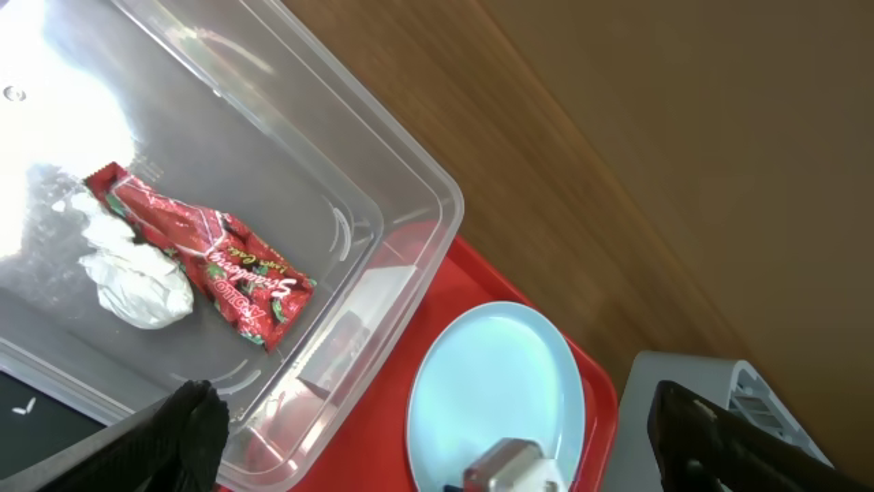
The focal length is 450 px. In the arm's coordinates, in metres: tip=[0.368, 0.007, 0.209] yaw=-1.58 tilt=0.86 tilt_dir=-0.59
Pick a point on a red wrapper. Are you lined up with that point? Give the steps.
Red wrapper: at (205, 253)
Where the gripper would land if lowered vertically: (245, 367)
Error right in the image ≈ -0.032 m
Error up in the image ≈ 0.066 m
Image right, in the arm's axes = (cos(yaw), sin(yaw)) = (cos(-1.58), sin(-1.58)) = (-0.009, -1.000)
Image up, in the arm's axes = (-sin(yaw), cos(yaw)) = (1.000, -0.009)
Move = error right · image right + error up · image up = -0.032 · (-0.009, -1.000) + 0.066 · (1.000, -0.009) = (0.066, 0.031) m
Goal = tip + move = (0.368, 0.007) + (0.066, 0.031) = (0.434, 0.038) m
Length of the move = √(0.066² + 0.031²) = 0.073 m
Lined up (within 0.02 m)? 0.073 ≥ 0.02, so no
